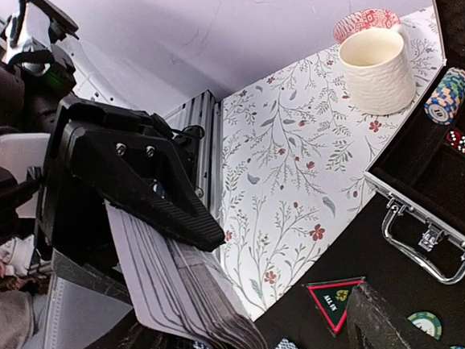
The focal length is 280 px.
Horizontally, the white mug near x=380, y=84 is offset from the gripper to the right.
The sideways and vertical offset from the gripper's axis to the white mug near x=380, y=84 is 15.1 cm to the right and 4.1 cm up.
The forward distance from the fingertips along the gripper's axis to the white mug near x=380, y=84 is 25.3 cm.
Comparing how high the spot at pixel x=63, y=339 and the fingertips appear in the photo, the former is lower.
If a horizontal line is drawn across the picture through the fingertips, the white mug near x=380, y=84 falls above it.
